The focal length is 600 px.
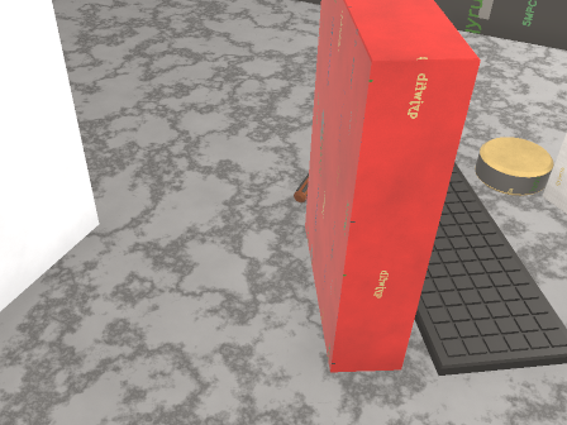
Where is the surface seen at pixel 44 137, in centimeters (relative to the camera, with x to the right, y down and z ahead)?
(-22.6, -7.2, 55.8)

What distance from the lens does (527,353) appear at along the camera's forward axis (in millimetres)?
540

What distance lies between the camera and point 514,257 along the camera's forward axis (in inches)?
25.08

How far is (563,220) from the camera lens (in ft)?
2.328

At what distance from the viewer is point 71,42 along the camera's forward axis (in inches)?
42.02

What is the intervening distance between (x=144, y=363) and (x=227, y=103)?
483 mm

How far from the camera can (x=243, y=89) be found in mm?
942

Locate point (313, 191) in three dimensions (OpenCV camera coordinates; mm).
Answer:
(30, -21, 609)

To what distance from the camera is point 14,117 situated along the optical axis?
516mm

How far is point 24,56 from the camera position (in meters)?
0.507

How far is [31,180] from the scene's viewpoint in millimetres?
557

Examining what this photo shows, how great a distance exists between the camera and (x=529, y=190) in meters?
0.735

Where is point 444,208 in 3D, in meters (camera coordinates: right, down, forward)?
(0.182, -0.005, 0.693)
